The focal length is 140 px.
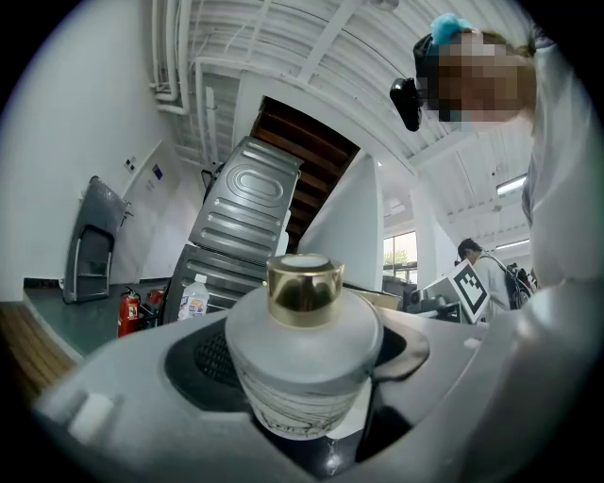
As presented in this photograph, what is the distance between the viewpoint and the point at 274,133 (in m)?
1.488

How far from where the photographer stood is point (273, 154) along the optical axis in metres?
0.930

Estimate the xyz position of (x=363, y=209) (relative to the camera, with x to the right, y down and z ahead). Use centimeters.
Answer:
(65.3, -31.5, 141.5)

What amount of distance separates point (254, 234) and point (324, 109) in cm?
138.2

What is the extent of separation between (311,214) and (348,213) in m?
0.733

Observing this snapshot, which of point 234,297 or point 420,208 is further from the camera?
point 420,208

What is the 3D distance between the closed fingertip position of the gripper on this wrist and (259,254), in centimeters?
69.8

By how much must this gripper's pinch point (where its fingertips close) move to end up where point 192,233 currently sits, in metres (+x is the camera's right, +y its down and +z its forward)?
(-0.570, -0.085, 0.513)

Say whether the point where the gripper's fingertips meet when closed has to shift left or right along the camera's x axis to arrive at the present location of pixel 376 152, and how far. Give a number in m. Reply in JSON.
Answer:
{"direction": "right", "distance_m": 0.871}

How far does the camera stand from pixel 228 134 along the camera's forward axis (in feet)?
5.660

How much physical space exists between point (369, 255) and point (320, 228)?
1.080m

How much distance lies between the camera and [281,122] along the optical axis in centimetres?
133.0

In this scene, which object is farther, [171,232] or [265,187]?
[171,232]

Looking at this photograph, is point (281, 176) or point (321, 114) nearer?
point (281, 176)

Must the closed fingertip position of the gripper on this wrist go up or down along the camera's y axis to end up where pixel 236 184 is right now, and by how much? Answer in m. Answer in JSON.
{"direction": "up", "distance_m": 0.384}

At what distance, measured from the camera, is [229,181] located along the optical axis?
0.759m

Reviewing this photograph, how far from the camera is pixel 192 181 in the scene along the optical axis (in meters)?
2.488

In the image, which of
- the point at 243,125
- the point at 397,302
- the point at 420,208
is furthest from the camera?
the point at 420,208

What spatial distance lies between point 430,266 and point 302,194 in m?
1.900

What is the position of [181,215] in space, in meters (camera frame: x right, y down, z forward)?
(-2.546, -0.512, 2.467)

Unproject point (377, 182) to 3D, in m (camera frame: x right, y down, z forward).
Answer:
(0.801, -0.611, 1.356)

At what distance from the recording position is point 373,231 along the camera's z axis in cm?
122.3

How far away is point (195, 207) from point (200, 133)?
1.946 metres

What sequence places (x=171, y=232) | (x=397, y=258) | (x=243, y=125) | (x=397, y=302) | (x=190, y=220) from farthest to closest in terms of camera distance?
(x=397, y=258) → (x=190, y=220) → (x=171, y=232) → (x=243, y=125) → (x=397, y=302)

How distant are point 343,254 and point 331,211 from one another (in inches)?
29.90

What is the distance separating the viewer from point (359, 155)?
63.94 inches

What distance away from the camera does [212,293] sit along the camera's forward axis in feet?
2.023
